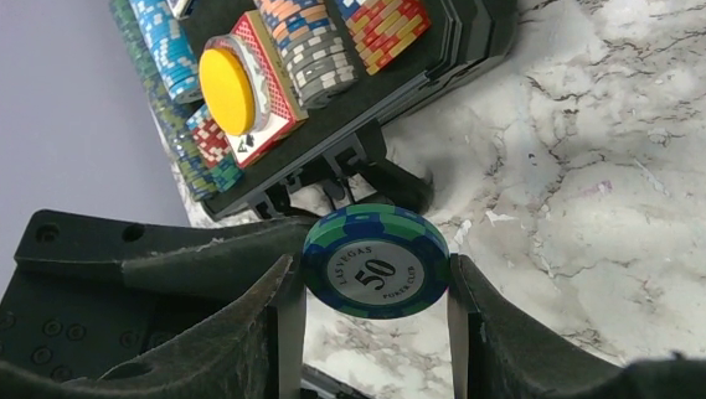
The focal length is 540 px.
Could you tell me how far apart pixel [458, 160] and pixel [593, 10] really are?
a) 2.8 cm
b) 10.8 cm
c) 4.4 cm
d) 6.9 cm
Answer:
b
Pixel [458, 160] and pixel [694, 237]: which one is nearer to the camera?
a) pixel [694, 237]
b) pixel [458, 160]
Answer:
a
Compare the depth of pixel [482, 298] and pixel [675, 281]; which is closer to the camera?
a) pixel [482, 298]
b) pixel [675, 281]
Answer:
a
Work out how far pixel [681, 265] is from the camera's viewpoint.
a) 21.0 cm
b) 11.2 cm
c) 39.2 cm
d) 6.0 cm
Answer:
a
Estimate the distance from the camera to pixel [571, 104].
a) 15.6 cm
b) 22.5 cm
Answer:
b
How far is pixel [593, 10] from where the picture was taken?
a) 20.4 cm
b) 12.4 cm
c) 7.5 cm
Answer:
a
